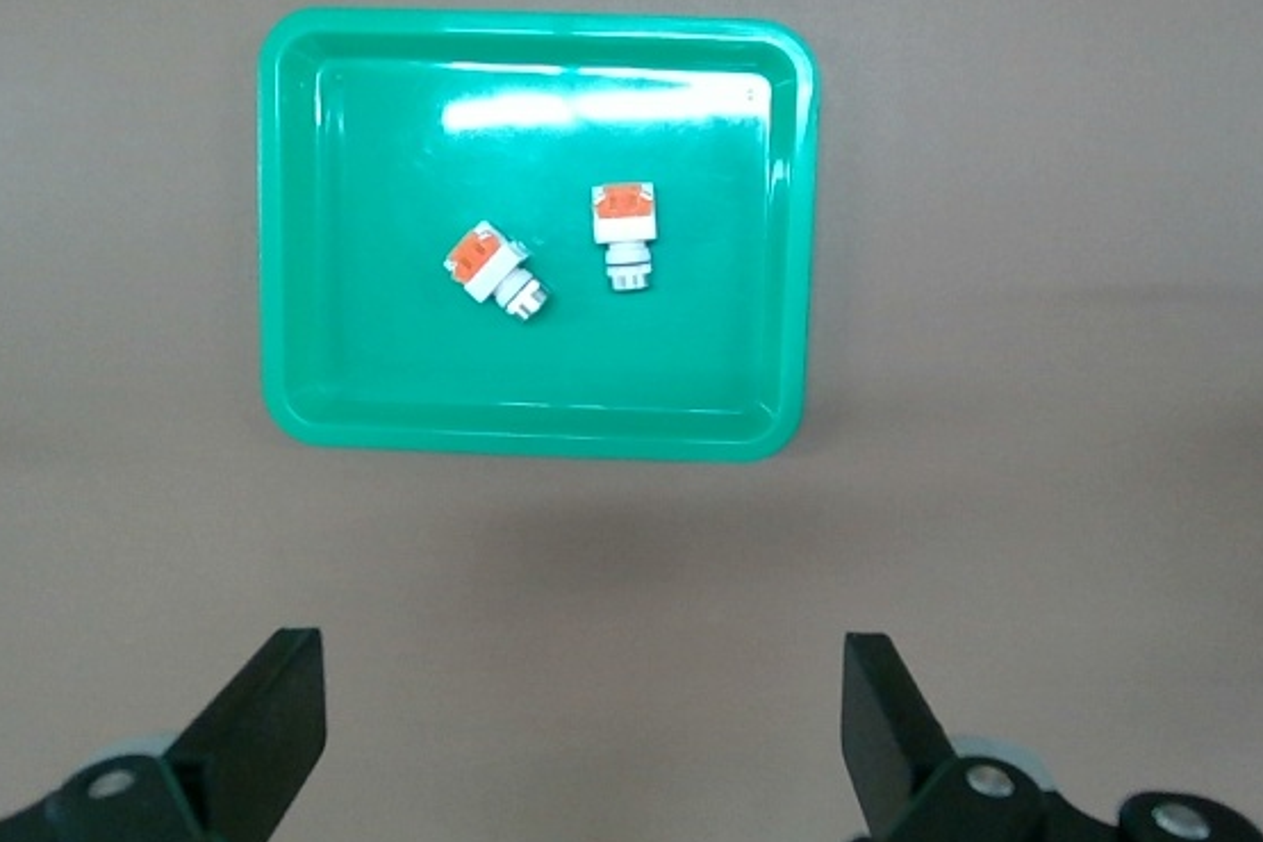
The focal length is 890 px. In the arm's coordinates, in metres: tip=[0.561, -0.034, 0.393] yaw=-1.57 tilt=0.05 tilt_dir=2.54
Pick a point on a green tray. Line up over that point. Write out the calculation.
Green tray: at (415, 126)
Spot straight below the gripper: (645, 334)
Offset right in the image: about -0.141 m
Offset up in the image: about 0.133 m
Image right, in the arm's axes = (cos(yaw), sin(yaw)) = (cos(-1.57), sin(-1.57)) = (0.001, -1.000)
Image up, in the arm's axes = (-sin(yaw), cos(yaw)) = (1.000, 0.001)
Move = offset right * image right + offset up * image up = -0.141 * (0.001, -1.000) + 0.133 * (1.000, 0.001) = (0.133, 0.141) m
Goal = tip + move = (0.561, -0.034) + (0.133, 0.141) = (0.694, 0.107) m
Length of the move = sqrt(0.133^2 + 0.141^2) = 0.194 m
Lined up already (within 0.02 m)? 0.194 >= 0.02, so no
